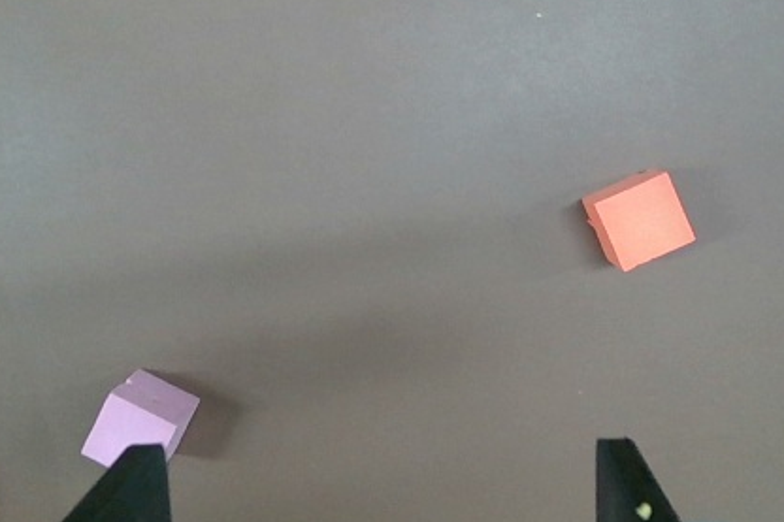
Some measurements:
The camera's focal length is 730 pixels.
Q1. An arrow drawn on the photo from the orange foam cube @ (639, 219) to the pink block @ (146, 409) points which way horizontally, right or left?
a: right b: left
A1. b: left

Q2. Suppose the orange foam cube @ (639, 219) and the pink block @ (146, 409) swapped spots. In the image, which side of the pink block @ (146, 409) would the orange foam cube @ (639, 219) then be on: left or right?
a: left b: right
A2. a: left

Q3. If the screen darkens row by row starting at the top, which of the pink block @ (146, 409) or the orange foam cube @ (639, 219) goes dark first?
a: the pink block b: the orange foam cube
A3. b: the orange foam cube

